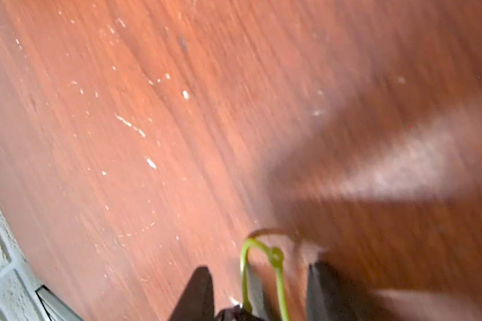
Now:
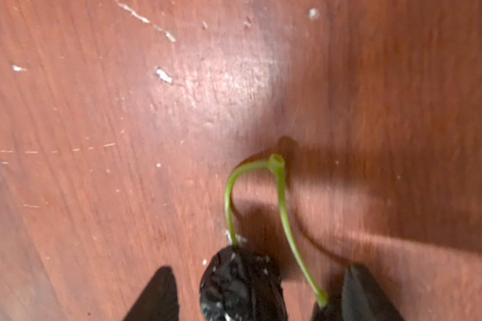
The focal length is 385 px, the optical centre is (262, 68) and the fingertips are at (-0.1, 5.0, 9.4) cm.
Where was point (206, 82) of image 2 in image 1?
[168, 164]
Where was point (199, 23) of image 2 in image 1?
[147, 120]
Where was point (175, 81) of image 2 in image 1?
[157, 167]
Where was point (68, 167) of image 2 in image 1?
[145, 246]
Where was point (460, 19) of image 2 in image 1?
[252, 72]
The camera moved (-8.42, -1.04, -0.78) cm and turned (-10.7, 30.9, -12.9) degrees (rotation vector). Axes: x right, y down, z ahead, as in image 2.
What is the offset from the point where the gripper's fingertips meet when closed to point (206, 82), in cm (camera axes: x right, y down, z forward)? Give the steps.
Same point in image 1: (168, 164)
Lens distortion: small
Without the rotation = (168, 164) rotated by (10.7, -30.9, 12.9) degrees = (-129, 50)
Parallax in x = -129 − 206 = -335 px
Pixels from centre = -129 − 262 = -391 px
Depth = (focal length × move right − pixels from centre × move ahead) ÷ parallax = (385 × (-8.42) − (-391) × (-0.78)) ÷ (-335) = (-3241.7 − 304.98) ÷ (-335) = -3546.68 ÷ (-335) = 10.6 cm
Right of the camera = (x − centre x) × depth ÷ focal length = (206 − 262) × 10.6 ÷ 385 = -1.5 cm
Down from the camera = (y − centre y) × depth ÷ focal length = (82 − 68) × 10.6 ÷ 385 = 0.4 cm
From the fingertips = (right, down, depth) − fingertips = (-1.5, 0.4, 10.6) − (-0.1, 5.0, 9.4) = (-1.4, -4.6, 1.2) cm
If I closed now, would that point be between the fingertips? no
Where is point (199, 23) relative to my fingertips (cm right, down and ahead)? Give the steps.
Same point in image 1: (147, 120)
Lens distortion: small
Without the rotation = (147, 120) rotated by (10.7, -30.9, 12.9) degrees = (-161, -16)
Parallax in x = -161 − 199 = -360 px
Pixels from centre = -161 − 262 = -423 px
Depth = (focal length × move right − pixels from centre × move ahead) ÷ parallax = (385 × (-8.42) − (-423) × (-0.78)) ÷ (-360) = (-3241.7 − 329.94) ÷ (-360) = -3571.64 ÷ (-360) = 9.9 cm
Right of the camera = (x − centre x) × depth ÷ focal length = (199 − 262) × 9.9 ÷ 385 = -1.6 cm
Down from the camera = (y − centre y) × depth ÷ focal length = (23 − 68) × 9.9 ÷ 385 = -1.2 cm
From the fingertips = (right, down, depth) − fingertips = (-1.6, -1.2, 9.9) − (-0.1, 5.0, 9.4) = (-1.5, -6.2, 0.5) cm
If I closed now, would that point be between the fingertips? no
